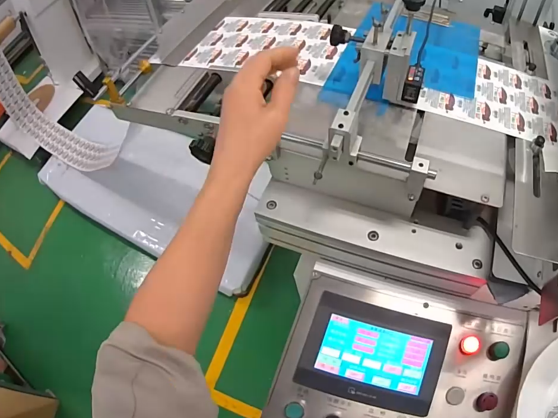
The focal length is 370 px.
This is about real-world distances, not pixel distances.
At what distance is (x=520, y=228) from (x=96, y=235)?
1818mm

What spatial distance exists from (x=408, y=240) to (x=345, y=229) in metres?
0.088

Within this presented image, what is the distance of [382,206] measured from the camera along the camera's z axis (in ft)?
1.621

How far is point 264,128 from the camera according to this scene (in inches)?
12.60

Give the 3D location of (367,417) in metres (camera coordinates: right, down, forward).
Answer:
(0.110, 0.303, 0.452)

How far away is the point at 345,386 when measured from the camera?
0.474 metres

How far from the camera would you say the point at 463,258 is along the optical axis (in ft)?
1.486

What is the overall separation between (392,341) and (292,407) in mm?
174

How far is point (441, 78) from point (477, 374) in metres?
0.470

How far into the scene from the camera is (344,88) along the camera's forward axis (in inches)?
20.50

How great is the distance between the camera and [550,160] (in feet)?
1.342

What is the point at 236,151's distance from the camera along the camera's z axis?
0.311 m

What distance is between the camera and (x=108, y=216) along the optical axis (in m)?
1.693

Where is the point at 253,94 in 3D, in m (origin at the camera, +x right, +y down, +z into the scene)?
(-0.025, -0.100, 0.313)

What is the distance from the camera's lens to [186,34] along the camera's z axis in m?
0.679

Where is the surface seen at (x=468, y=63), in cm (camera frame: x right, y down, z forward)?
(31.6, -24.7, 52.6)
